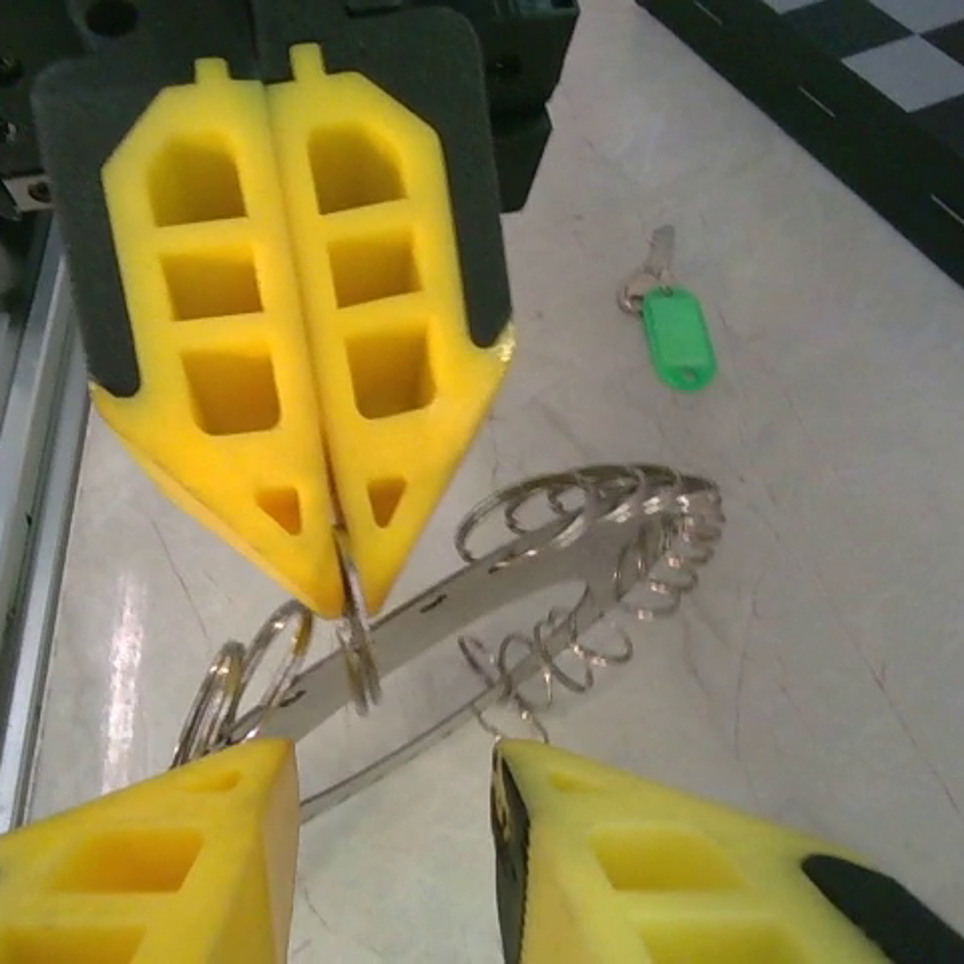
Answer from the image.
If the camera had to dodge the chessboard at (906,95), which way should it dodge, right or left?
left
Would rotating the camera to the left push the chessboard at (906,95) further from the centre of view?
yes
